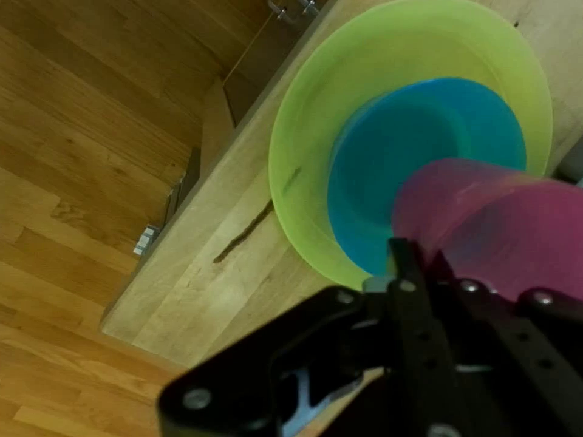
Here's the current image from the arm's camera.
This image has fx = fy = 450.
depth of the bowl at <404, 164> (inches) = 11.2
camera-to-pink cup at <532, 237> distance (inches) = 6.9
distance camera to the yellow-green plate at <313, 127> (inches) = 10.5
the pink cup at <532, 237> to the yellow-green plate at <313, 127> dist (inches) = 5.5
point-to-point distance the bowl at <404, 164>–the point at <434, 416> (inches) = 9.0
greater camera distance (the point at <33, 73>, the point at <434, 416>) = point at <33, 73>
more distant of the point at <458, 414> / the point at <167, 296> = point at <167, 296>
